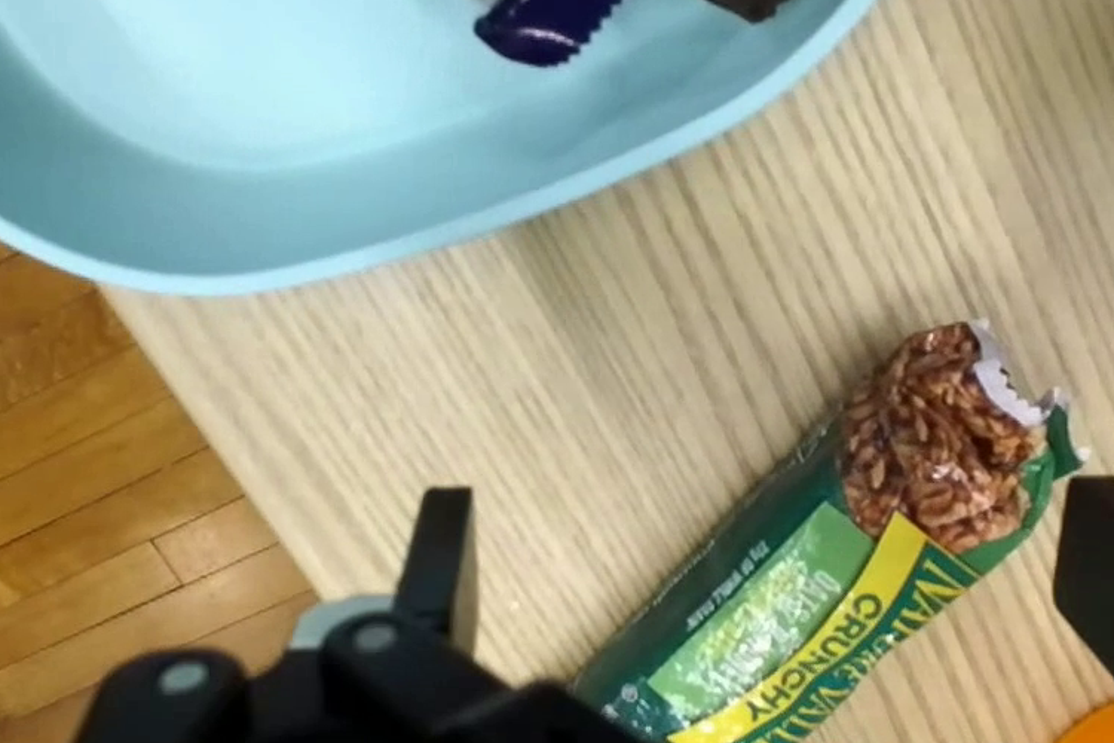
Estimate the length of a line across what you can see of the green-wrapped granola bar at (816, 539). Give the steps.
Actual span ≈ 4.1 cm
Opposite edges: (760, 484), (912, 634)
Apparent span = √((912 − 760)² + (634 − 484)²) = 214 px
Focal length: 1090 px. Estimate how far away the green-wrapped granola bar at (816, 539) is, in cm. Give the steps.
Depth = focal length × actual span ÷ apparent span = 1090 × 4.1 ÷ 214 = 20.9 cm
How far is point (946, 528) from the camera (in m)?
0.202
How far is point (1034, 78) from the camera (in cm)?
19.7
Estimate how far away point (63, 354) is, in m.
1.093
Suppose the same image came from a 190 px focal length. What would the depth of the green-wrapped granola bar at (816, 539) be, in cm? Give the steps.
Depth = focal length × actual span ÷ apparent span = 190 × 4.1 ÷ 214 = 3.6 cm
